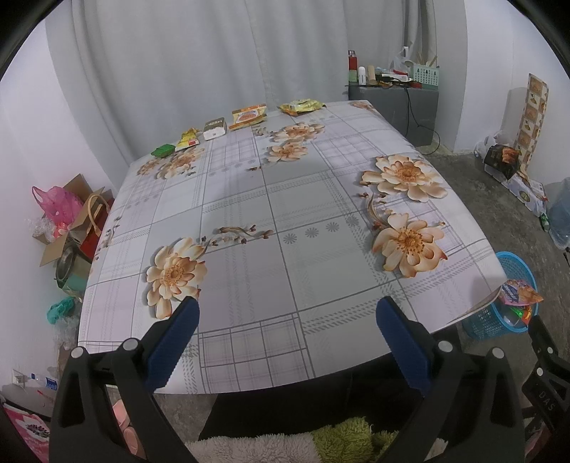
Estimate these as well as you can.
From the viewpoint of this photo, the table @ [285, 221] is 10.3 inches away.
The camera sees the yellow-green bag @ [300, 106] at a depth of 18.2 inches.
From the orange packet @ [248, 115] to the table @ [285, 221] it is 15.6 inches.
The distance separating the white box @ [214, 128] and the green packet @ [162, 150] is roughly 6.4 inches.
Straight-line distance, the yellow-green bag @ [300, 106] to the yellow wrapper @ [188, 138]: 11.5 inches.
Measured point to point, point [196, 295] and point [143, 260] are 4.9 inches apart.
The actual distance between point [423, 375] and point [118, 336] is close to 11.9 inches.
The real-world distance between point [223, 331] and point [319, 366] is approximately 3.7 inches.
